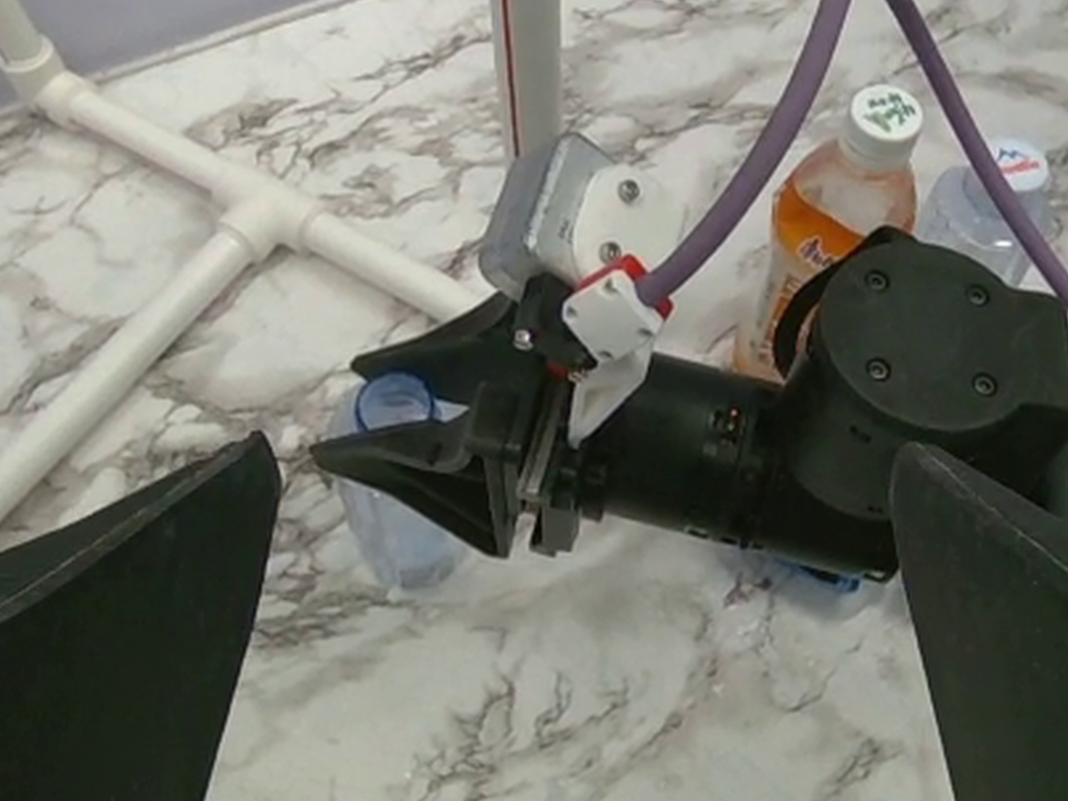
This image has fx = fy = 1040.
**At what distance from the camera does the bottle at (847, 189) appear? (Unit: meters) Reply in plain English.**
From the lens, the bottle at (847, 189) is about 0.430 meters away.

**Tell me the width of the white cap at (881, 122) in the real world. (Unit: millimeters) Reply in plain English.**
Width-wise, the white cap at (881, 122) comes in at 28 millimeters.

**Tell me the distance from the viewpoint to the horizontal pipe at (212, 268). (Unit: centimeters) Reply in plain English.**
Looking through the camera, the horizontal pipe at (212, 268) is about 58.6 centimeters away.

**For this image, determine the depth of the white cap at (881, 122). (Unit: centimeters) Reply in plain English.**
The estimated depth of the white cap at (881, 122) from the camera is 40.5 centimeters.

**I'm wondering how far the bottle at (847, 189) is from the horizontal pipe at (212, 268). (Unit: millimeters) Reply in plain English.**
The straight-line distance between the horizontal pipe at (212, 268) and the bottle at (847, 189) is 363 millimeters.

